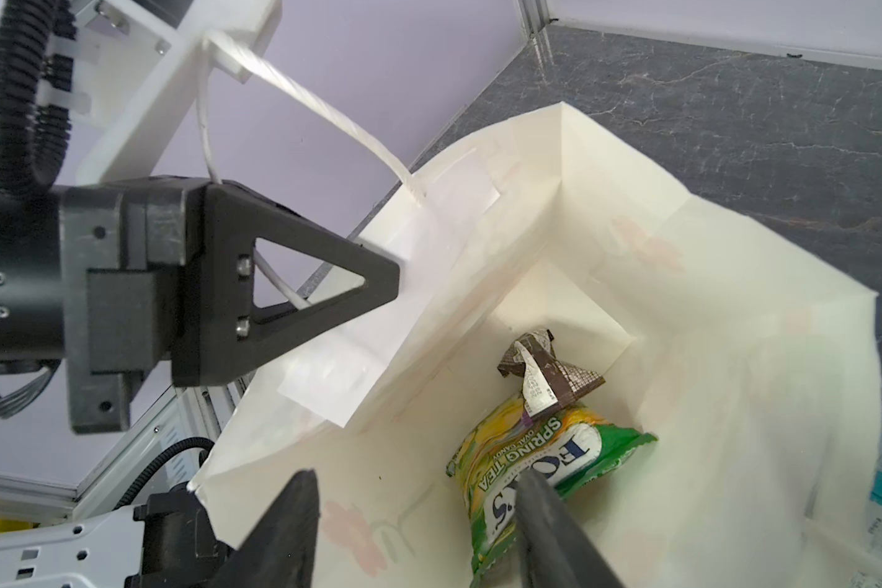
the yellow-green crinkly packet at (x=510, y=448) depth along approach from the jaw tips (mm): 145
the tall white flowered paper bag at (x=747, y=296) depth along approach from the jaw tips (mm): 75
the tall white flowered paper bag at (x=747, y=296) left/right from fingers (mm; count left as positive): -130
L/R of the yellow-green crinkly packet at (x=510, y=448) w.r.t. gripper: right
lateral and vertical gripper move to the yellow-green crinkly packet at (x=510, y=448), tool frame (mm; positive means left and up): -70, -161
